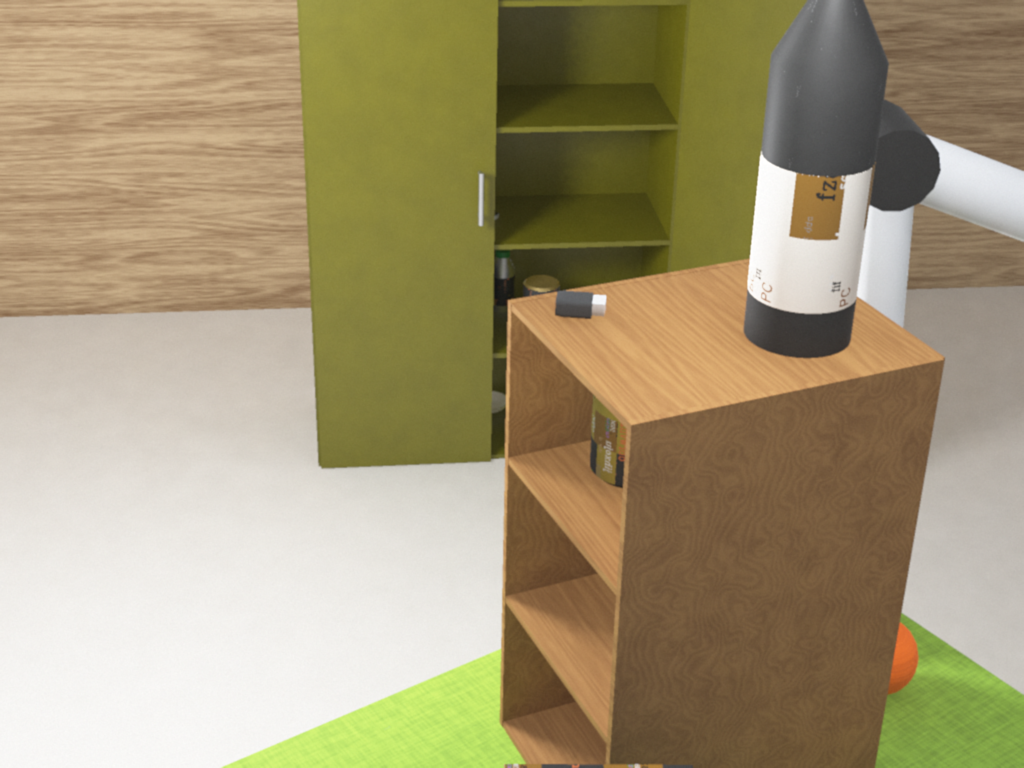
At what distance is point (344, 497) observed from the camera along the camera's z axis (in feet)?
10.43

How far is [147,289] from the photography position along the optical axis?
12.678ft

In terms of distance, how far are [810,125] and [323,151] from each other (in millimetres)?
1870

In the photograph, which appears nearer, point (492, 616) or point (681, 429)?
point (681, 429)

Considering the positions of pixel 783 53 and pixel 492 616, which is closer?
pixel 783 53

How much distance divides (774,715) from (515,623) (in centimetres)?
26.8

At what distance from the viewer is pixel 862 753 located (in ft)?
4.78

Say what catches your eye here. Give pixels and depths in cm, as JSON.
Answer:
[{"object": "plug", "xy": [579, 304], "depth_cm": 131.0}]

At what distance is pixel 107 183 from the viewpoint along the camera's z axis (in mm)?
3723

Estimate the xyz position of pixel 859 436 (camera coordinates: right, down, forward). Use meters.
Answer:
(0.279, 0.042, 1.267)

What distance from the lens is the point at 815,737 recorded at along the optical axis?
1.42 m

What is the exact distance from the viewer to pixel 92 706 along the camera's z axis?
2606 mm

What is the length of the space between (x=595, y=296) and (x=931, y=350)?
0.912ft

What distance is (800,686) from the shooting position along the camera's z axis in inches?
54.22

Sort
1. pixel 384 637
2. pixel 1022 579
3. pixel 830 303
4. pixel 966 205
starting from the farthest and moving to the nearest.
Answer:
1. pixel 1022 579
2. pixel 384 637
3. pixel 966 205
4. pixel 830 303

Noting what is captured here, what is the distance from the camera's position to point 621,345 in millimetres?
1278

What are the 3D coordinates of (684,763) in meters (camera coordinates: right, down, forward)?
(0.149, 0.328, 1.361)

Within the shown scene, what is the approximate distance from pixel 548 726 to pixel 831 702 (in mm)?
297
